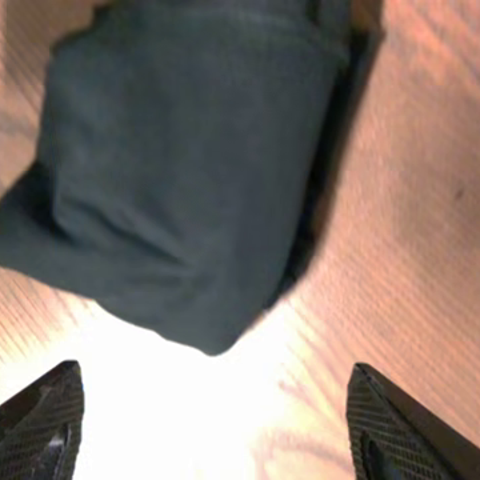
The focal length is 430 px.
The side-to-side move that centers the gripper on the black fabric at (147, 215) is four centimetres left.
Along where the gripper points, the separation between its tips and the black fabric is fourteen centimetres.
